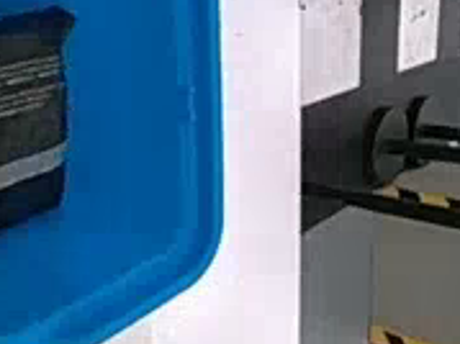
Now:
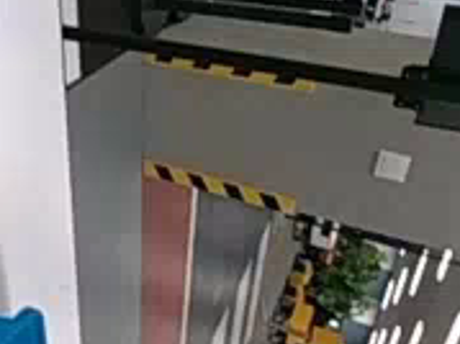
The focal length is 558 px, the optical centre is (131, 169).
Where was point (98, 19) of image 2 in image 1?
[324, 172]
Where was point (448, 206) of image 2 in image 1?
out of view
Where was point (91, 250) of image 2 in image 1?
out of view
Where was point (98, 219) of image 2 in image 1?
out of view
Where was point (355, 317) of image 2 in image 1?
out of view
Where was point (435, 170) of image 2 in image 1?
out of view
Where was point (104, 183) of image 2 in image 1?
out of view
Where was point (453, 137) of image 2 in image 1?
out of view
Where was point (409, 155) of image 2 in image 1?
out of view
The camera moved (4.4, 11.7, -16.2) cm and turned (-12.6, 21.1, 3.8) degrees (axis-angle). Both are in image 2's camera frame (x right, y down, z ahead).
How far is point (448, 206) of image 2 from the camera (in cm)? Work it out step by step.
Match in image 1: out of view, so can't triangulate
Estimated depth ≈ 228.4 cm
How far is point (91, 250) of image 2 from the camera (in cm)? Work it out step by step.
Match in image 1: out of view, so can't triangulate
Estimated depth ≈ 267.0 cm
